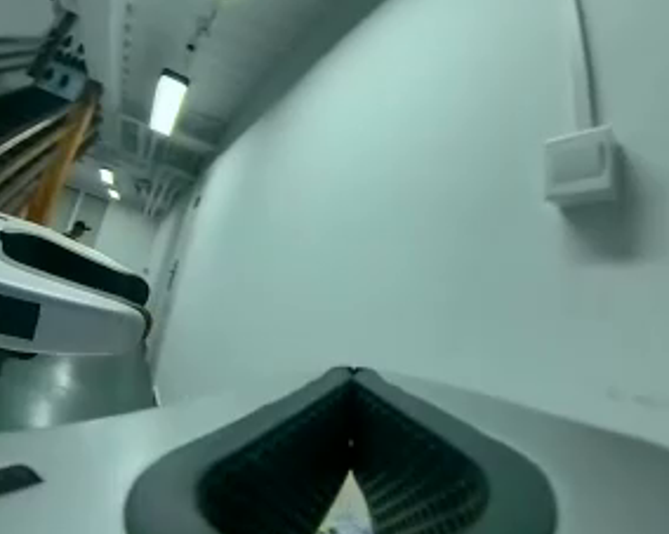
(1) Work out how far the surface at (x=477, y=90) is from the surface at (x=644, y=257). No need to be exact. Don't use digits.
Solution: Seventeen inches.
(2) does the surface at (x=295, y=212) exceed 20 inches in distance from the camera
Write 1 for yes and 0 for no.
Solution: 1
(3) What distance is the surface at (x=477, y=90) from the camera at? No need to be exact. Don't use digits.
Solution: Twenty-three inches.
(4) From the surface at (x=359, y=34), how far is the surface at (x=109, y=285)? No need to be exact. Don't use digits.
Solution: Fifty-one inches.
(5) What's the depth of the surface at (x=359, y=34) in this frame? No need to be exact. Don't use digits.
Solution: Forty-five inches.
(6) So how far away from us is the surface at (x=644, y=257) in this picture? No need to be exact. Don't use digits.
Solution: Twelve inches.
